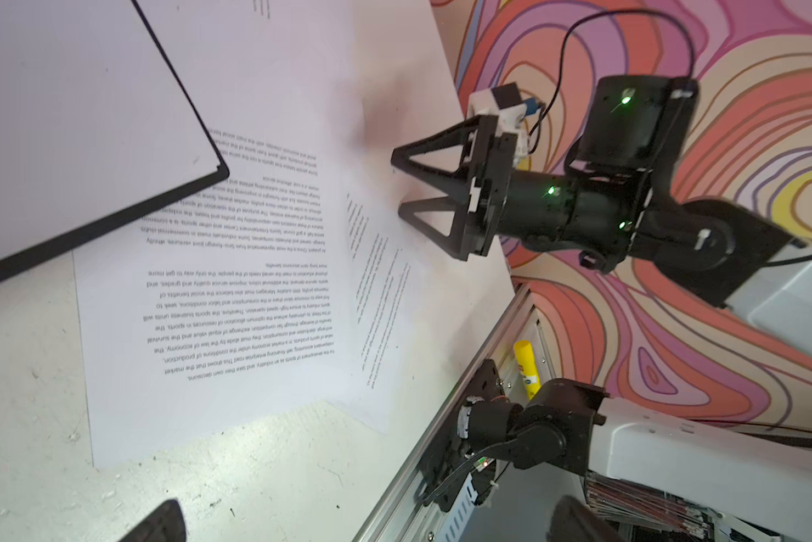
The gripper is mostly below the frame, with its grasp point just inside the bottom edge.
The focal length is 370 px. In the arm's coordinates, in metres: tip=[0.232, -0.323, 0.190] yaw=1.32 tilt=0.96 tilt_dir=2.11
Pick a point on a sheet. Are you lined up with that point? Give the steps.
Sheet: at (215, 294)
Spot straight below the gripper: (145, 441)
Error right in the picture ≈ 0.036 m
Error up in the picture ≈ 0.087 m
Picture right, in the arm's axes = (cos(yaw), sin(yaw)) = (cos(1.32), sin(1.32)) = (0.248, 0.969)
Picture up, in the arm's axes = (-sin(yaw), cos(yaw)) = (-0.969, 0.248)
Move = error right × picture right + error up × picture up = 0.036 × (0.248, 0.969) + 0.087 × (-0.969, 0.248) = (-0.075, 0.056) m
New position = tip + move = (0.232, -0.323) + (-0.075, 0.056) = (0.157, -0.267) m
Distance to move = √((-0.075)² + 0.056²) = 0.094 m
Lined up (within 0.02 m)? 0.094 ≥ 0.02, so no
